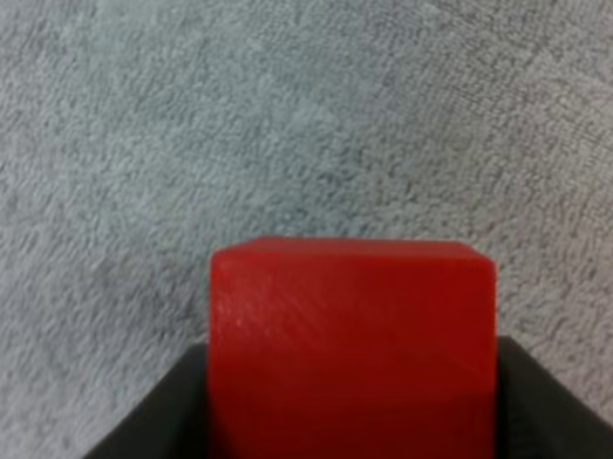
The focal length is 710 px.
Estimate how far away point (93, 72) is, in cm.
21.1
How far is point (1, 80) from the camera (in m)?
0.211
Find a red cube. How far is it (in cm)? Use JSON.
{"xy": [353, 347], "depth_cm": 9.6}
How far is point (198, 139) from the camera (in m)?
0.209
